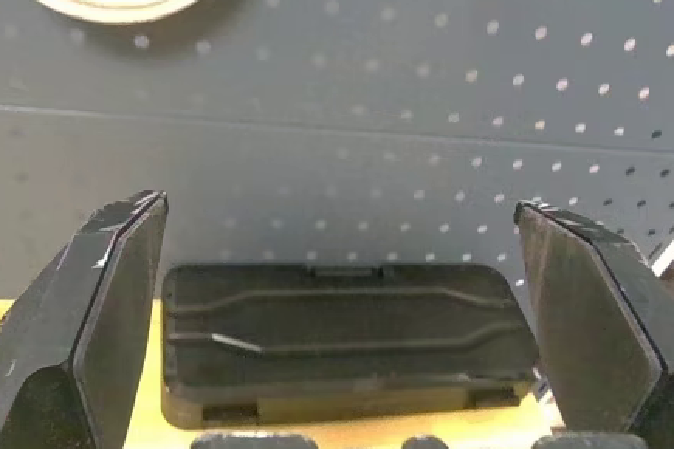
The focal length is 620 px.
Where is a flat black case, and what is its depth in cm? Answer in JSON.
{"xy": [341, 341], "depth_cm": 29.6}
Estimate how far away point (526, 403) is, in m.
0.331
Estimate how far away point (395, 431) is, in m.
0.309
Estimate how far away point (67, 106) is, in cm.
25.3
